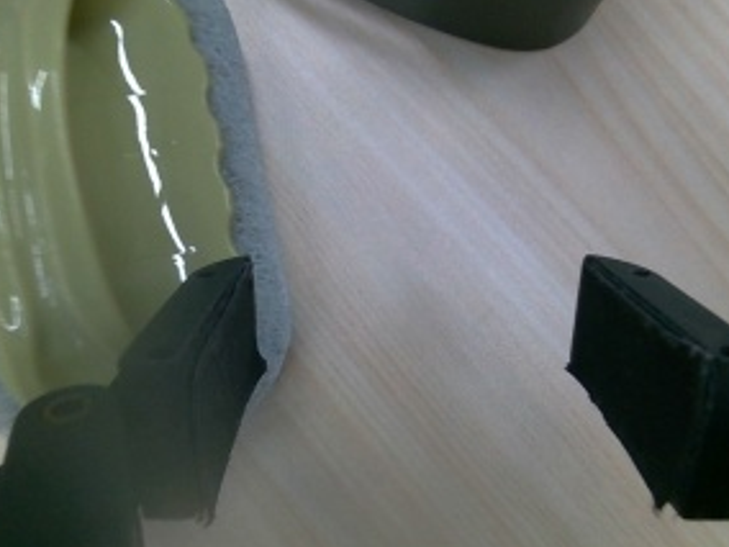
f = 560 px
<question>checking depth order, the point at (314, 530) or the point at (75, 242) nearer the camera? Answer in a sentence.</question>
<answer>In the depth comparison of the point at (314, 530) and the point at (75, 242), the closer one is the point at (75, 242).</answer>
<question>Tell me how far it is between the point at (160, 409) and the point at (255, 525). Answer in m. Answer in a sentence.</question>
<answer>From the point at (160, 409) to the point at (255, 525) it is 0.105 m.</answer>
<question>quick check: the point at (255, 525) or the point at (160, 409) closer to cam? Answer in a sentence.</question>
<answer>Between the point at (255, 525) and the point at (160, 409), the one closer to the camera is the point at (160, 409).</answer>
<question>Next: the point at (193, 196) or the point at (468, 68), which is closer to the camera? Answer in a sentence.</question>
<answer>Between the point at (193, 196) and the point at (468, 68), the one that comes first in depth is the point at (193, 196).</answer>
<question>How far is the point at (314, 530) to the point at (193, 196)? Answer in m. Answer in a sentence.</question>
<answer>Measured in 3D, the distance from the point at (314, 530) to the point at (193, 196) is 0.098 m.</answer>
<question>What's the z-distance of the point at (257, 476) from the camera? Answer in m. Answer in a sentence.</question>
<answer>The distance from the camera to the point at (257, 476) is 0.158 m.</answer>
